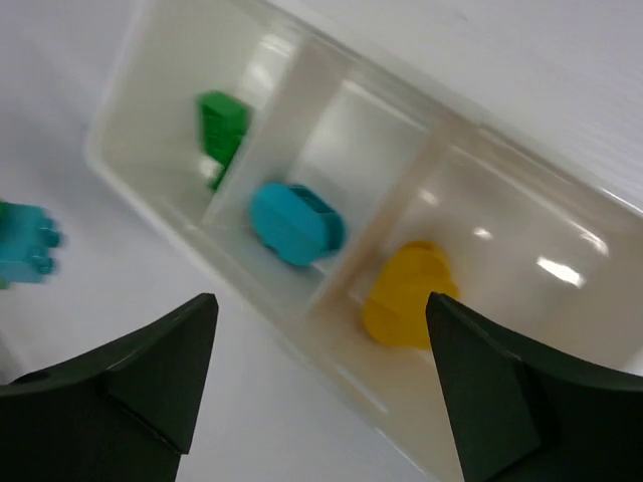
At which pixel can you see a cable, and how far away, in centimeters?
No cable in view, so I can't say.
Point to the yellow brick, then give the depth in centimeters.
(407, 296), 22.9 cm
